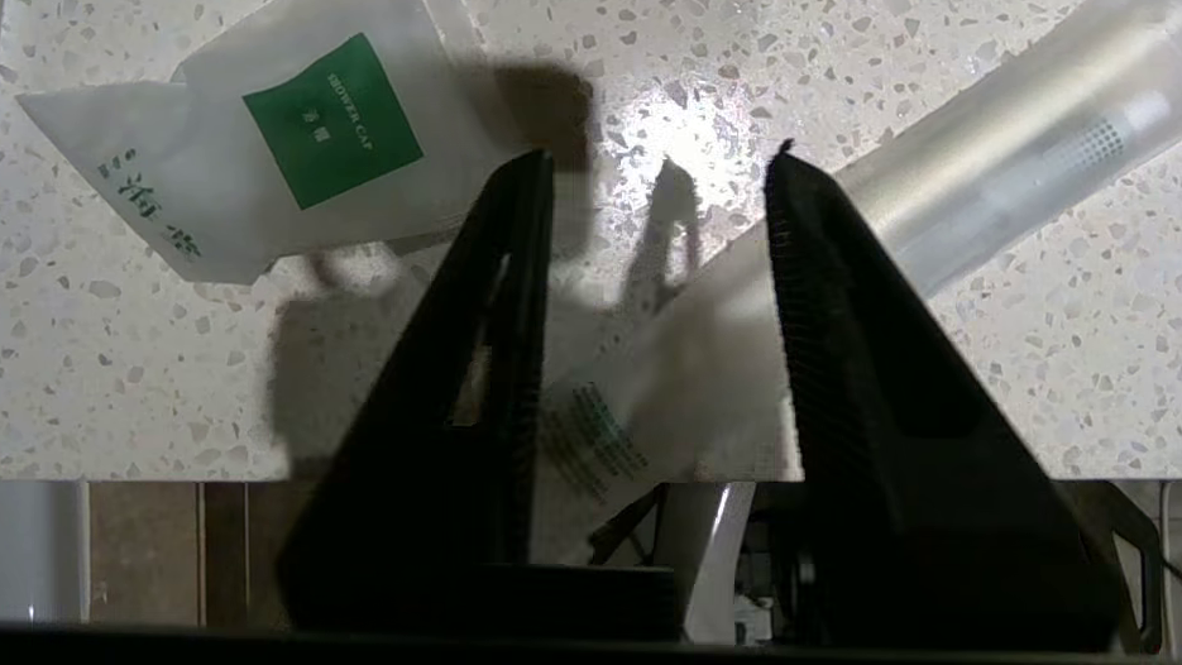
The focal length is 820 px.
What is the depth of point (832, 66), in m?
0.19
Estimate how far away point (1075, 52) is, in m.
0.18
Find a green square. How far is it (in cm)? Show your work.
Position in the image: (331, 119)
Edges: (273, 156), (395, 93)
Apparent size = √((395 - 273)² + (156 - 93)²) = 137 px
Real size ≈ 2.7 cm
Depth = focal length · real size / apparent size = 820 · 2.7 / 137 = 16.2 cm
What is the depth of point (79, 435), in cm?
19.2
